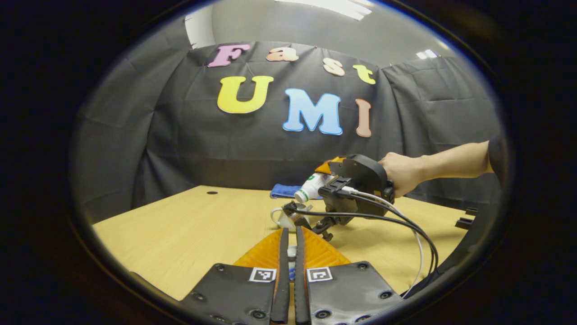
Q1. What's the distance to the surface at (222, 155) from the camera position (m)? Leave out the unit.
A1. 0.796

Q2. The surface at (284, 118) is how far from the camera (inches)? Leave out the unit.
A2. 33.0

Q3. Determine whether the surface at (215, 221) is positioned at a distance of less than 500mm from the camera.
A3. yes

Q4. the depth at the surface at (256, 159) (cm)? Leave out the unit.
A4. 83.1

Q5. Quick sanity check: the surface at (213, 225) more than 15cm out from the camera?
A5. yes

